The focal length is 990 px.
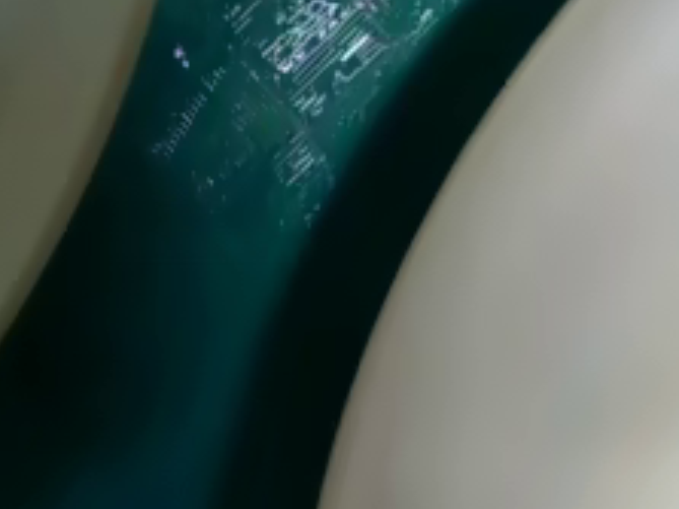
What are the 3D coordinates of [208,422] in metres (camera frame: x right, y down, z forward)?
(-0.013, 0.017, 0.100)

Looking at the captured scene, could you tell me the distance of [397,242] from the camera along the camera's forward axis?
3.99 inches

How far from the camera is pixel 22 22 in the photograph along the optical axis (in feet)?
0.261

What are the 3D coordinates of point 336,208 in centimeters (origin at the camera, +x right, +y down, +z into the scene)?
(0.0, -0.4, 10.0)

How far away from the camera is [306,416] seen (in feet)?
0.336

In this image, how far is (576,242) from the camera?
0.100 meters

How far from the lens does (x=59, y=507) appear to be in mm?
98

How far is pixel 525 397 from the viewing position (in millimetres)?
101

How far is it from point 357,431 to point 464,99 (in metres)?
0.035

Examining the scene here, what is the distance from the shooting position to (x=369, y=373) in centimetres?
9.7

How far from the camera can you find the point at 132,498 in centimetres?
10.0

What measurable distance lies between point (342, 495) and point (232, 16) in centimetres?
4.8

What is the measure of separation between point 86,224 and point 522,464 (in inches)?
1.98

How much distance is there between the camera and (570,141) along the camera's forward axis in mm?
99

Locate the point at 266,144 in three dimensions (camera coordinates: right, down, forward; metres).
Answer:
(-0.007, -0.011, 0.098)
